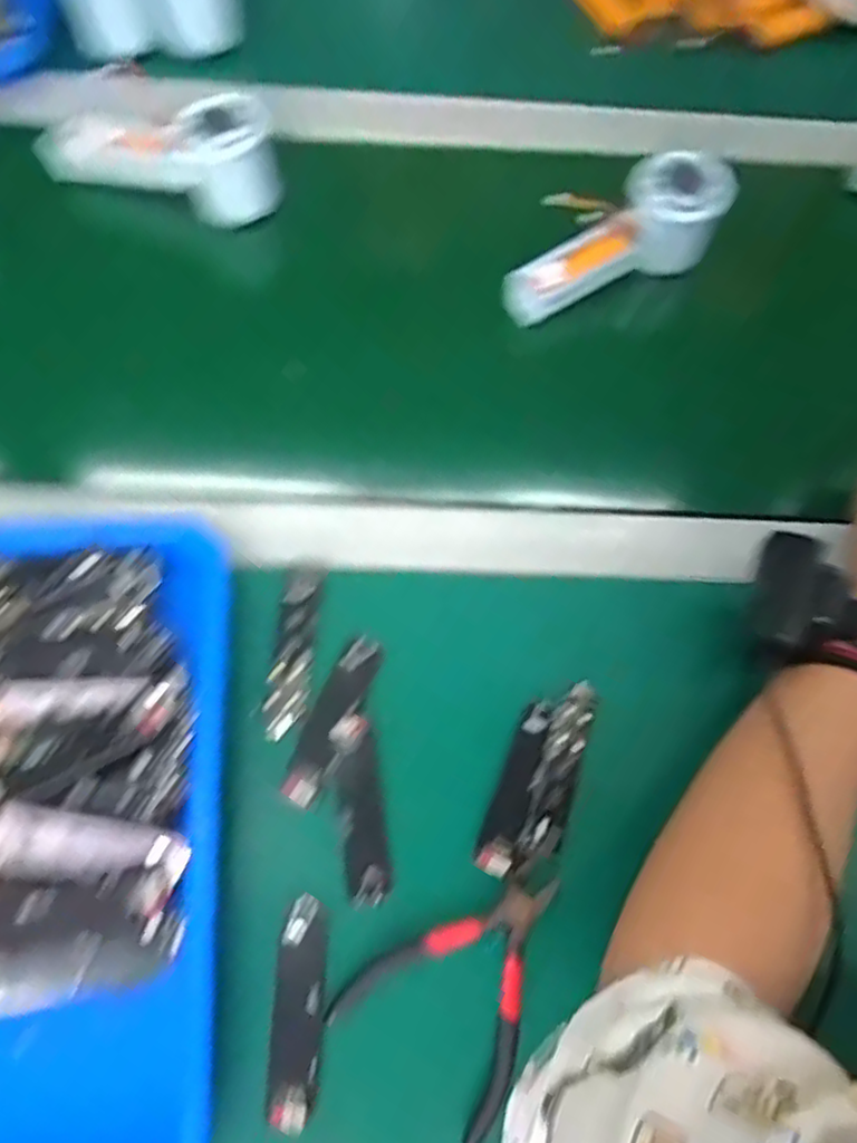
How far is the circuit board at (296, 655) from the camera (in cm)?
42.6
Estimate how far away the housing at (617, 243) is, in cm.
52.2
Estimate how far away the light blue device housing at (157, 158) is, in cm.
52.0
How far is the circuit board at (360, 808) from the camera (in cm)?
39.9
